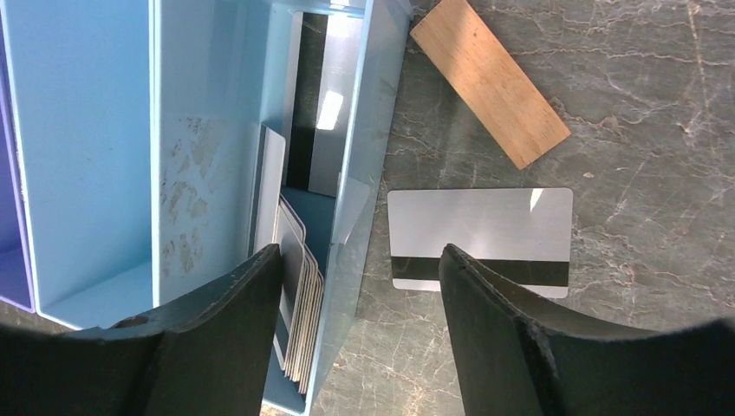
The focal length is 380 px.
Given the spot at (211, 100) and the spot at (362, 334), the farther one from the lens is the spot at (362, 334).
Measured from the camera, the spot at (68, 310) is 0.183 meters away.
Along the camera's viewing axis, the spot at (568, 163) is 0.164 meters out.
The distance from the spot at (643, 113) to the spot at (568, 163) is 0.033 meters.
